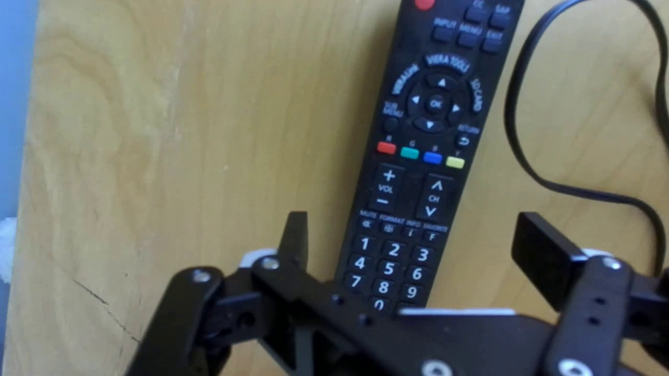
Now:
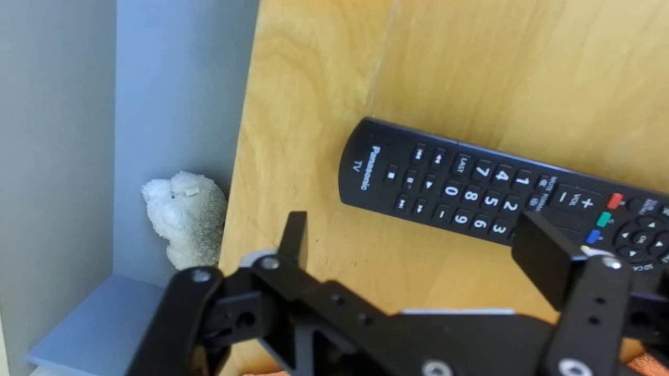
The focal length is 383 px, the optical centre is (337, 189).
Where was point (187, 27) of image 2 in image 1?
hidden
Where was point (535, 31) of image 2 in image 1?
[333, 48]
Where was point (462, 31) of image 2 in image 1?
[261, 44]
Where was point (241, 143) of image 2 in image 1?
[26, 158]
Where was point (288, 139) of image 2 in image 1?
[82, 154]
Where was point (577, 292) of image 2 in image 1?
on the gripper
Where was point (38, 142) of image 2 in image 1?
out of view
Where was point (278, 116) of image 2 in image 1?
[68, 127]
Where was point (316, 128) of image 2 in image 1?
[114, 142]
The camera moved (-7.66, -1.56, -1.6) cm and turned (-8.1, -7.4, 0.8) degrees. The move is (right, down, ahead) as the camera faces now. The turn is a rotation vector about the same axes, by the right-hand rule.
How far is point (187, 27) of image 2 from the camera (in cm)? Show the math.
Match in image 1: hidden, so can't triangulate
Depth by eye ≈ 43.1 cm
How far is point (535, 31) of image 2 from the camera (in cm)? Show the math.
Match in image 1: (333, 48)
Lens distortion: small
Corrected for the turn = (333, 48) rotated by (8.1, 7.4, -0.8) degrees = (382, -19)
Shift in x = 382 - 535 = -153 px
Pixels from centre = 382 - 337 = 45 px
Depth = (focal length · move right - pixels from centre · move ahead) / shift = (383 · (-7.66) - 45 · (-1.6)) / (-153) = (-2933.78 - (-72)) / (-153) = -2861.78 / (-153) = 18.7 cm
